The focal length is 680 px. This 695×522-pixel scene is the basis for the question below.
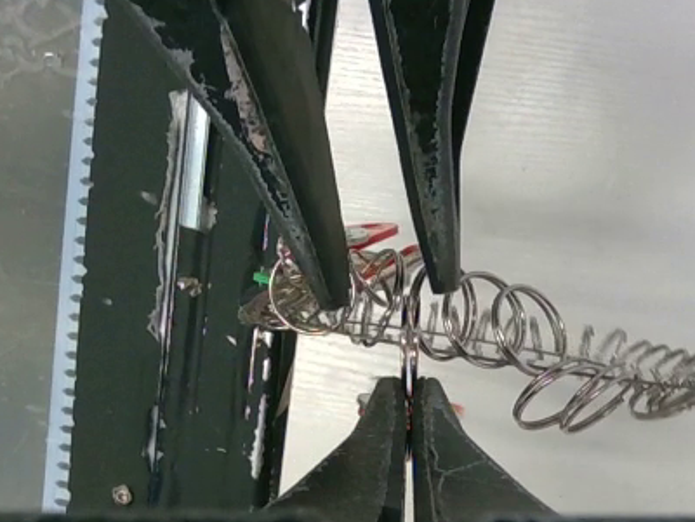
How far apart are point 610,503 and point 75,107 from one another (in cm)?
36.0

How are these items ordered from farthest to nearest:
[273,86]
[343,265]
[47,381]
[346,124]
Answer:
[47,381] > [346,124] > [343,265] > [273,86]

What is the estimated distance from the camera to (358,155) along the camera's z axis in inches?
14.34

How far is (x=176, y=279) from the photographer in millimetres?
384

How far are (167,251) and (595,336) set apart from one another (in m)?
0.234

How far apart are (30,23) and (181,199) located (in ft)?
0.428

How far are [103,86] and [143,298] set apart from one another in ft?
0.387

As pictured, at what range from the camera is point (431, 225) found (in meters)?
0.123

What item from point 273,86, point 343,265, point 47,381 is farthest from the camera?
point 47,381

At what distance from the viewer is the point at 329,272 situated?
0.436ft

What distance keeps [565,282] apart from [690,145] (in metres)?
0.091

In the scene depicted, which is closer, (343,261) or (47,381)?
(343,261)

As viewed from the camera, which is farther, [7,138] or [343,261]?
[7,138]

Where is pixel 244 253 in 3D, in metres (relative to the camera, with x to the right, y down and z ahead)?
(-0.055, -0.004, 0.377)

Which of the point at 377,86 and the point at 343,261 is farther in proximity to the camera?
the point at 377,86

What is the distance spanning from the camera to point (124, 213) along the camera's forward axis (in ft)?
1.284

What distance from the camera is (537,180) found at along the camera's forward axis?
1.121ft

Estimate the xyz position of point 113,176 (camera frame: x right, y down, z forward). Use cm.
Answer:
(-12.7, -4.5, 39.3)

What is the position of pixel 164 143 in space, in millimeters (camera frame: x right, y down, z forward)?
(-98, -63, 386)

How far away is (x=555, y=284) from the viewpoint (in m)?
0.339

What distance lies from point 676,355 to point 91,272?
319mm

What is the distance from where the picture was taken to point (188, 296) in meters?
0.383

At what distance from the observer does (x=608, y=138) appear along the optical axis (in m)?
0.333
